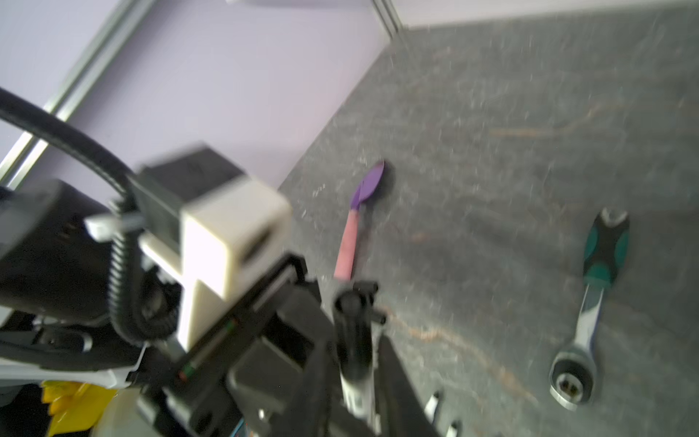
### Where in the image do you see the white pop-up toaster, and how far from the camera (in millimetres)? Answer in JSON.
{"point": null, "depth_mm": null}

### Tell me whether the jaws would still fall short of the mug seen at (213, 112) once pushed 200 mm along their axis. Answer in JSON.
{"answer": null}

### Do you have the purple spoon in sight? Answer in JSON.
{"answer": true}

